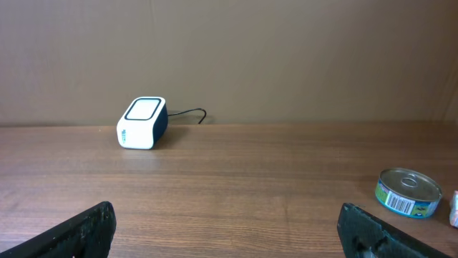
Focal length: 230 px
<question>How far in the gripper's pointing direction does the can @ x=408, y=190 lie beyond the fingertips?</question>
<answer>0.193 metres</answer>
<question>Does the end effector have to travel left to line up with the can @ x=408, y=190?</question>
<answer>no</answer>
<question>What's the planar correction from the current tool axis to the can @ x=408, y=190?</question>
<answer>right by 0.259 metres, then down by 0.148 metres</answer>
